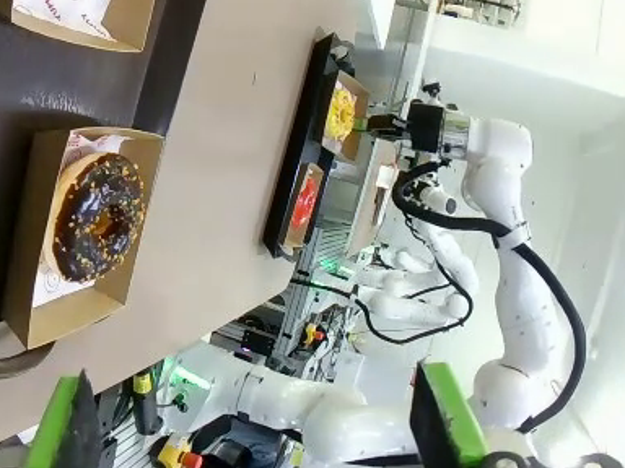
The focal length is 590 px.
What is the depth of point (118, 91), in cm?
43.2
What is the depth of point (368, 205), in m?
2.70
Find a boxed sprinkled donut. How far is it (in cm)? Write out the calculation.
Pixel: (90, 174)
Endpoints: (54, 340), (101, 128)
Size in pixels = √((101 - 54)² + (340 - 128)²) = 217 px
True size ≈ 14.8 cm
Distance from the camera = focal length × true size / size in pixels = 590 × 14.8 / 217 = 40.2 cm
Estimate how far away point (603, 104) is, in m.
4.00
